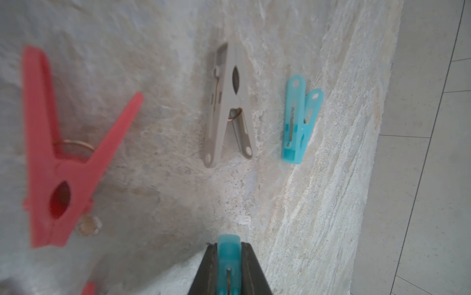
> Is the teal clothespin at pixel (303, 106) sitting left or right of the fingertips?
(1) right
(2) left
1
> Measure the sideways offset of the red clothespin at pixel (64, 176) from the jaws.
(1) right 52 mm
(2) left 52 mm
2
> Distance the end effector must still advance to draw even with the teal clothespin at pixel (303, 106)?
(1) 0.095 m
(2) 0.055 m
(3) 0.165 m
2
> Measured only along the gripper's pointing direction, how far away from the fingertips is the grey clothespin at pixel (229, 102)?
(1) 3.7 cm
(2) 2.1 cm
2
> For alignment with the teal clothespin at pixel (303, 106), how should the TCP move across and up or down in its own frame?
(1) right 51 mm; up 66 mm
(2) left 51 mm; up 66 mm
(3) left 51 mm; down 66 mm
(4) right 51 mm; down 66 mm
1
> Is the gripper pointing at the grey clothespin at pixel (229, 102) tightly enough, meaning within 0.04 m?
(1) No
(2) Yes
1
